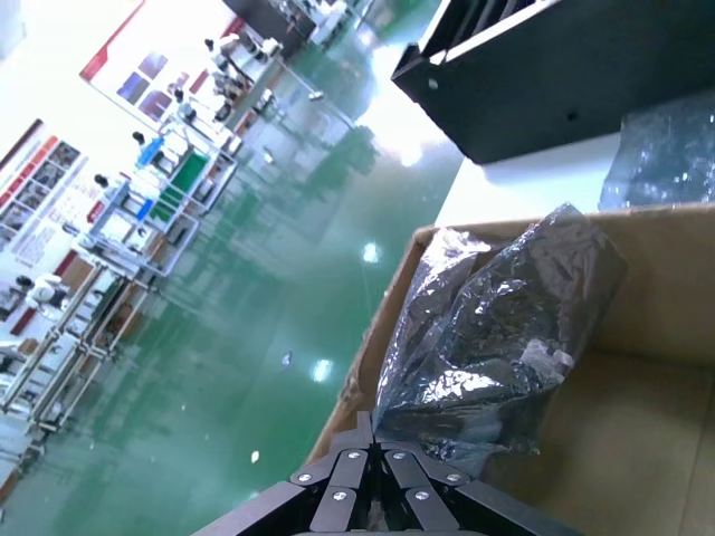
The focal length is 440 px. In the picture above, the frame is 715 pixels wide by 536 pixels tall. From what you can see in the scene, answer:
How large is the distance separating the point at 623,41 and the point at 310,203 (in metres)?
3.027

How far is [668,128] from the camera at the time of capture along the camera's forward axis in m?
0.350

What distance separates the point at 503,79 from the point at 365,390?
33.9 centimetres

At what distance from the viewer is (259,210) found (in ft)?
14.131

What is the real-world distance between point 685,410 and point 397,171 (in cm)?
229.6

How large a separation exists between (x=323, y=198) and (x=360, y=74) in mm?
1851

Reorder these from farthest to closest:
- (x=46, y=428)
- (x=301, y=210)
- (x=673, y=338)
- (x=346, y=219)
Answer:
1. (x=46, y=428)
2. (x=301, y=210)
3. (x=346, y=219)
4. (x=673, y=338)

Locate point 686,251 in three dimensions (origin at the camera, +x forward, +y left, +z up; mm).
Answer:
(179, -137, 6)

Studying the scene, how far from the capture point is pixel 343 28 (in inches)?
254.62

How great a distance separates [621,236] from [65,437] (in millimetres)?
6899

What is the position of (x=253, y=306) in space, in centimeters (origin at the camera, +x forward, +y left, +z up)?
(304.7, 70.5, -28.0)

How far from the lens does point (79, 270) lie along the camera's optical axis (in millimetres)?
6318

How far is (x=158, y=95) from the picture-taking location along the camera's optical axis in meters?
7.106

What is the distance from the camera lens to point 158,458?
2.896 metres

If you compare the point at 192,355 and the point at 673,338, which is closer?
the point at 673,338

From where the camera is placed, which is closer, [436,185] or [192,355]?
[436,185]

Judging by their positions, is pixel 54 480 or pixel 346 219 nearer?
pixel 346 219

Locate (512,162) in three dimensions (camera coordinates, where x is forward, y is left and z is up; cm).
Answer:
(52.6, -19.0, 12.5)

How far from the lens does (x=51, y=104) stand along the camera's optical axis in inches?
259.14

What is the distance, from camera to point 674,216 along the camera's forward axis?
0.165 meters

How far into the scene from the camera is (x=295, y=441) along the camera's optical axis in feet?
5.871

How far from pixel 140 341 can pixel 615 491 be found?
5.737 m

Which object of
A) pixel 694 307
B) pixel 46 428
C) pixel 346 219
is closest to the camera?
pixel 694 307
